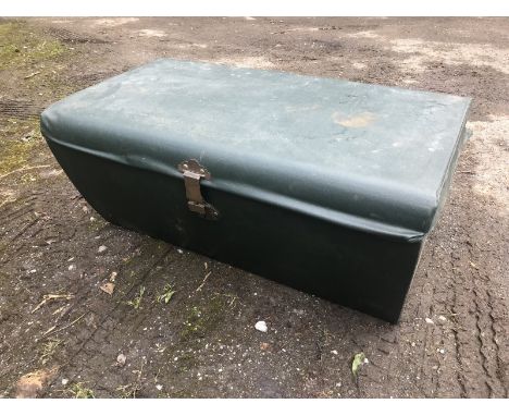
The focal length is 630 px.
**Question:** Judging from the image, how far is the metal latch at <195, 188> from the vintage trunk at <267, 170>?
**Answer:** 0.15 meters

**Question:** distance from camera to the twig at <51, 298>?
**Answer:** 1.35 meters

**Question:** How far does the camera sit from pixel <123, 254>?
**Answer:** 1.46 meters

